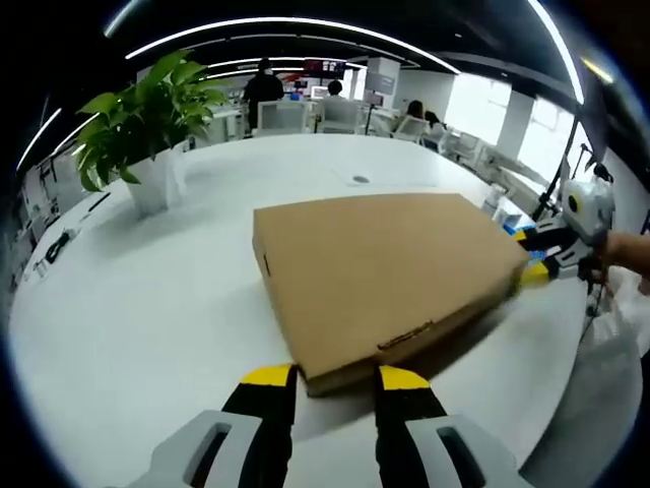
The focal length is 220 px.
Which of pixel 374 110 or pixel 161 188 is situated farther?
pixel 374 110

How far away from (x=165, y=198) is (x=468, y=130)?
529.3cm

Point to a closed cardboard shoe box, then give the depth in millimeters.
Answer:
[381, 269], 137 millimeters

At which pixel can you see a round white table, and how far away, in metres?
(153, 305), 0.191 metres

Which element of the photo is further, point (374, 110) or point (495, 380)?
point (374, 110)

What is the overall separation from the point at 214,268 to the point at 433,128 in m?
3.73

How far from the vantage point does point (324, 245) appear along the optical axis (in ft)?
0.49

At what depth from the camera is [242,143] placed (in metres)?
0.67

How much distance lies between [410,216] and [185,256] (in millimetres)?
292

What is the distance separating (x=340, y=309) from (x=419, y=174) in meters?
0.63

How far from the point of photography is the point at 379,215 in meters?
0.18

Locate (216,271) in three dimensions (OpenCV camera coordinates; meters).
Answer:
(-0.149, 0.006, 0.241)

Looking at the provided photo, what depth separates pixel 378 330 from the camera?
4.23 inches

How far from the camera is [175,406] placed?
0.12 m

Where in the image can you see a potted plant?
(142, 127)

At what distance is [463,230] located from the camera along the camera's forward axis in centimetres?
19.0

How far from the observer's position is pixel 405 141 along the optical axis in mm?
1029

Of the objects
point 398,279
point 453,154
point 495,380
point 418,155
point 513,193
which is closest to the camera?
point 398,279

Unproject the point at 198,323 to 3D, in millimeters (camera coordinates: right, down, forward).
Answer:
(-146, 60, 190)

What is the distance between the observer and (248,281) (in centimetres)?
23.9
